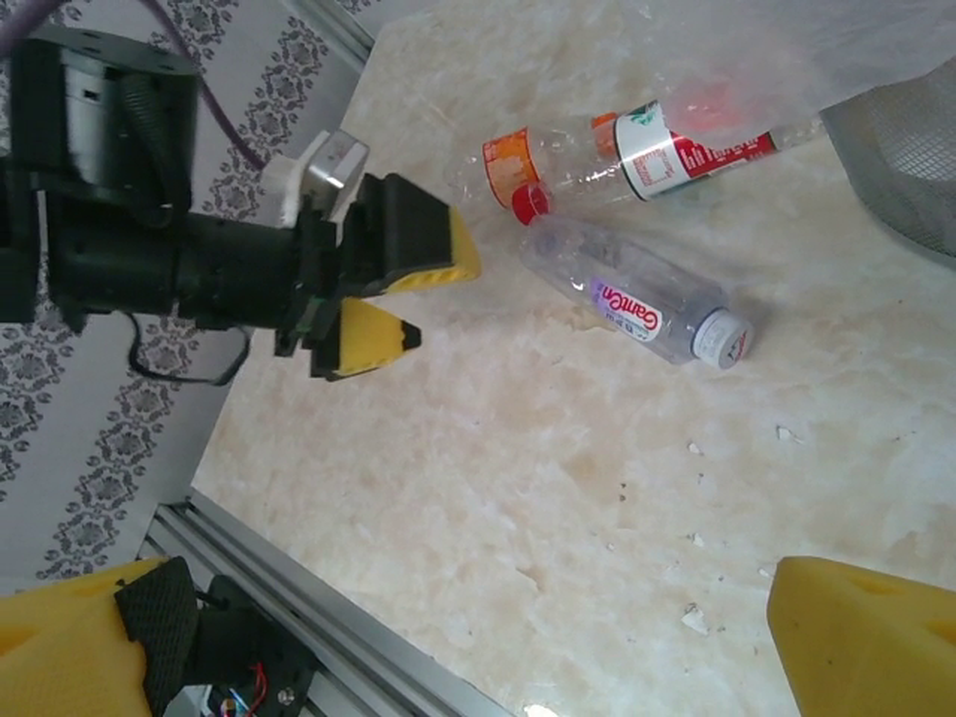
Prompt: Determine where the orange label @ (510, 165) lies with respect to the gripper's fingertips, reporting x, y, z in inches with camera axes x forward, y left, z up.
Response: (15.3, -1.0, 7.9)

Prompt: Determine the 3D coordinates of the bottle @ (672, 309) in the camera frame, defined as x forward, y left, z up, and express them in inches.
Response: (13.5, -4.5, 1.3)

